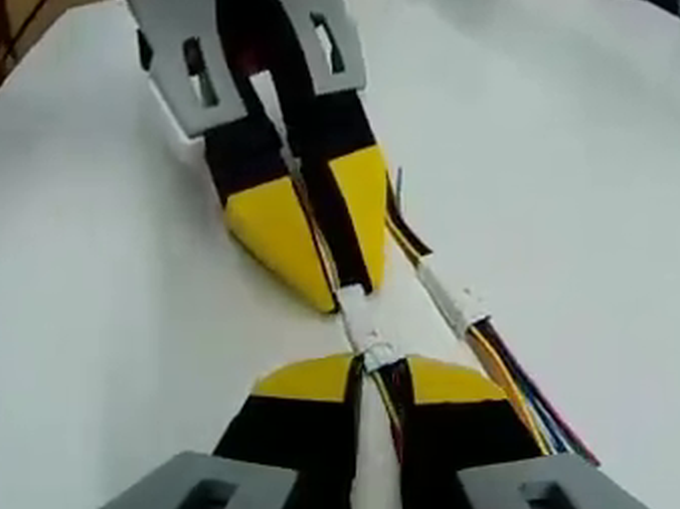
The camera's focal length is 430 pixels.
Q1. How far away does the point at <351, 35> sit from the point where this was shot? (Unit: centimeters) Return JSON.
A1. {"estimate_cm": 14.4}

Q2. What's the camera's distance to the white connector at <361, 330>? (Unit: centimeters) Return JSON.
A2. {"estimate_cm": 14.1}

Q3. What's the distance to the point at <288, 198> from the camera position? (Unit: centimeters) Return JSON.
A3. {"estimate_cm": 13.2}

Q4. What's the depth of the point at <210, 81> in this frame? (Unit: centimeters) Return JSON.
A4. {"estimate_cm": 12.6}

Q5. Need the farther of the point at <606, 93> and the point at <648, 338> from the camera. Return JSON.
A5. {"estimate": "point at <606, 93>"}

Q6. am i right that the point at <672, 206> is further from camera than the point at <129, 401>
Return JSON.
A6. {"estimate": true}

